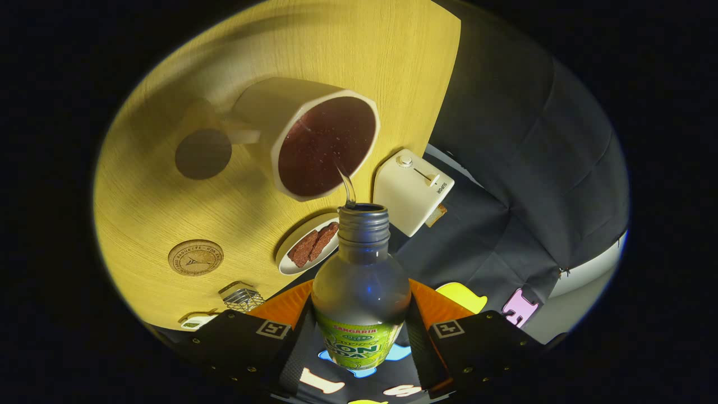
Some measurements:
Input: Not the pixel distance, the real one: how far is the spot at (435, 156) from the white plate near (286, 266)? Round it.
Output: 0.89 meters
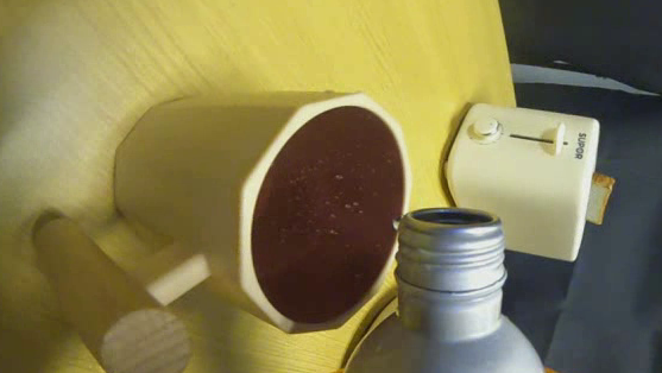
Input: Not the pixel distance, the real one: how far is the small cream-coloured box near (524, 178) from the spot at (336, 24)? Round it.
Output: 0.24 meters
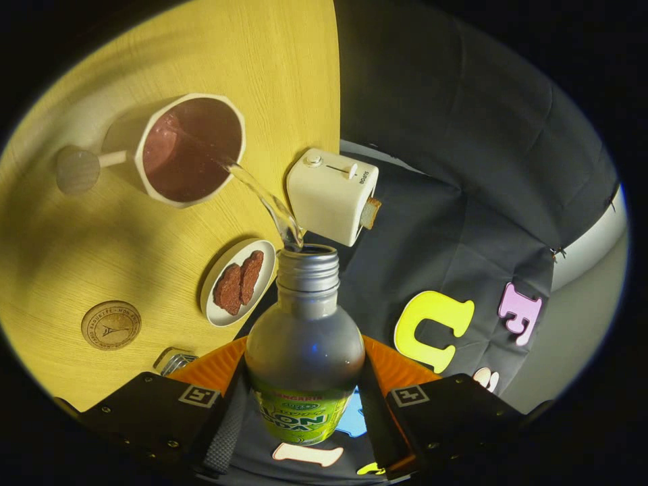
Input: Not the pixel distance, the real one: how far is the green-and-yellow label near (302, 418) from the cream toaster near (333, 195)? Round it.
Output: 0.36 meters
